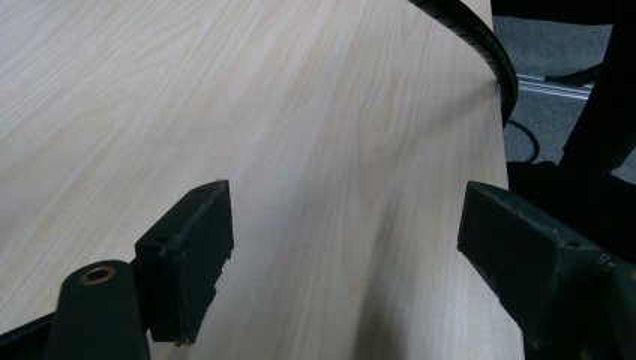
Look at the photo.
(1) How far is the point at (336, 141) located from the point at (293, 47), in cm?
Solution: Roughly 10.1 cm
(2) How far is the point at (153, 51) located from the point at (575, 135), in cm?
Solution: Roughly 45.8 cm
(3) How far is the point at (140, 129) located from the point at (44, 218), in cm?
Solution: Roughly 6.8 cm
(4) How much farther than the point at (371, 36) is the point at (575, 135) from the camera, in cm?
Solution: Roughly 13.3 cm
